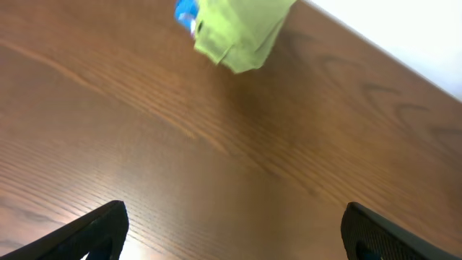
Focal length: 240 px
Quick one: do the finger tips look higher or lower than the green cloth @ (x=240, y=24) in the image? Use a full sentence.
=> The finger tips are lower in the image.
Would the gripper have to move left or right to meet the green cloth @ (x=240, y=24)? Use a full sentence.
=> In this image, the green cloth @ (x=240, y=24) sits on the gripper's right.
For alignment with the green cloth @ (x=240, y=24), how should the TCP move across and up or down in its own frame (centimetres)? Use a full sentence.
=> Move the gripper 1.1 centimetres to the right and 6.1 centimetres up.
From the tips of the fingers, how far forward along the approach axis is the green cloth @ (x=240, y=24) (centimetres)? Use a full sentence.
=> The along-axis distance from the fingertips to the green cloth @ (x=240, y=24) works out to 31.2 centimetres.
